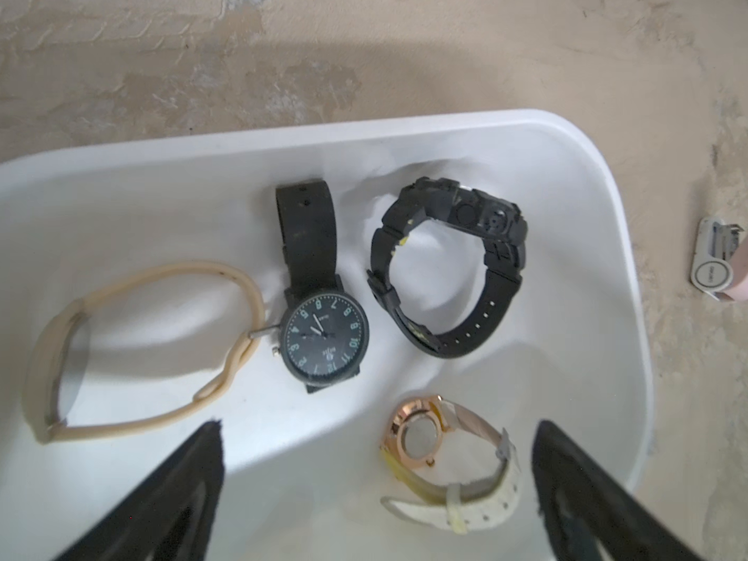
Measured left/right from the fingertips, the rose-gold watch at (417, 435) sits 19 mm to the right.
In its own frame, the gripper should go toward the white storage box at (624, 257) by 111 mm to the right and 7 mm up.
The forward distance from the fingertips along the approach axis to the rose-gold watch at (417, 435) is 54 mm.
Looking down the gripper's axis, the fingertips are behind the white storage box at (624, 257) by 76 mm.
